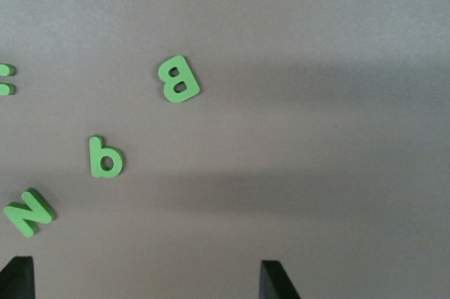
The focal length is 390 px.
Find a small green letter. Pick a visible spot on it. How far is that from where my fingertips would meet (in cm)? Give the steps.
Where the fingertips would meet: at (147, 278), depth ≈ 16.4 cm
Small green letter: at (175, 74), depth ≈ 28.5 cm
Forward = object depth − fingertip depth = 28.5 − 16.4 = 12.1 cm
Right of the fingertips ≈ 1.4 cm
Down from the fingertips ≈ -10.5 cm
Total distance = √(forward² + right² + down²) = √(12.1² + 1.4² + (-10.5)²) = 16.1 cm
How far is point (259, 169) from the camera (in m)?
0.299
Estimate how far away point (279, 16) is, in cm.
27.4
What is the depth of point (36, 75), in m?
0.291
